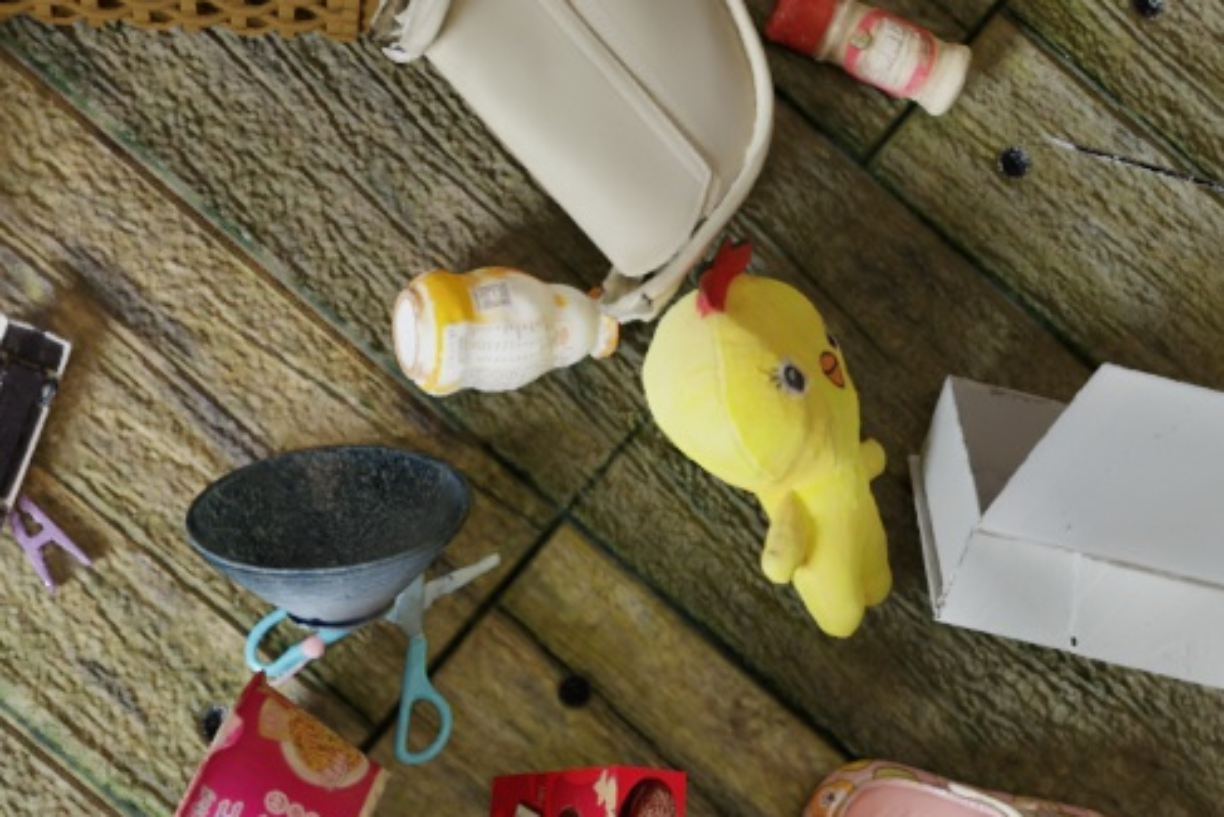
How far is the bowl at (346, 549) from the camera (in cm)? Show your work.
Edges: (184, 515), (466, 515)
Actual size parallel to the image plane ≈ 13.7 cm
Apparent size = 466 − 184 = 282 px
Focal length ≈ 2310 px
Depth = focal length × actual size / apparent size = 2310 × 13.7 / 282 = 112.2 cm
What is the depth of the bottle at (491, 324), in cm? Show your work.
Edges: (393, 335), (619, 324)
Actual size parallel to the image plane ≈ 11.5 cm
Apparent size = √((619 − 393)² + (335 − 324)²) = 226 px
Depth = focal length × actual size / apparent size = 2310 × 11.5 / 226 = 117.5 cm
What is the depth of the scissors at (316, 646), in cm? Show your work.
Edges: (244, 659), (499, 556)
Actual size parallel to the image plane ≈ 13.8 cm
Apparent size = √((499 − 244)² + (659 − 556)²) = 275 px
Depth = focal length × actual size / apparent size = 2310 × 13.8 / 275 = 115.9 cm
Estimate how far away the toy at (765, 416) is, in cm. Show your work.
Edges: (678, 299), (890, 592)
Actual size parallel to the image plane ≈ 18.3 cm
Apparent size = √((890 − 678)² + (592 − 299)²) = 362 px
Depth = focal length × actual size / apparent size = 2310 × 18.3 / 362 = 116.8 cm
